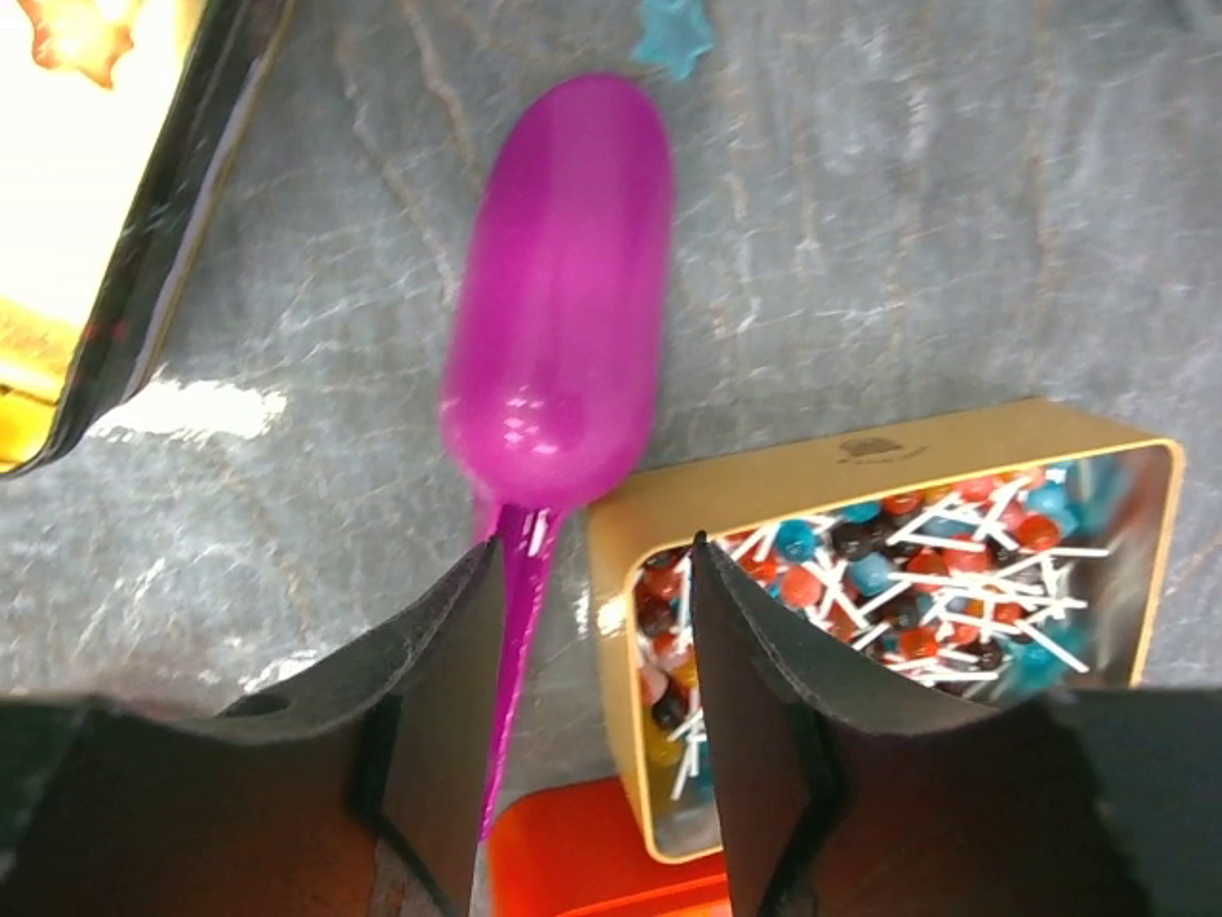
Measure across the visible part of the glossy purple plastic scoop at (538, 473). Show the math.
Real span ≈ 22.8 cm
Edges: (500, 783), (588, 74)
Span in pixels = √((588 − 500)² + (783 − 74)²) = 714 px
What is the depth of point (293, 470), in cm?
21.4
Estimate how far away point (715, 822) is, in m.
0.249
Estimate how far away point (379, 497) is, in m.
0.223
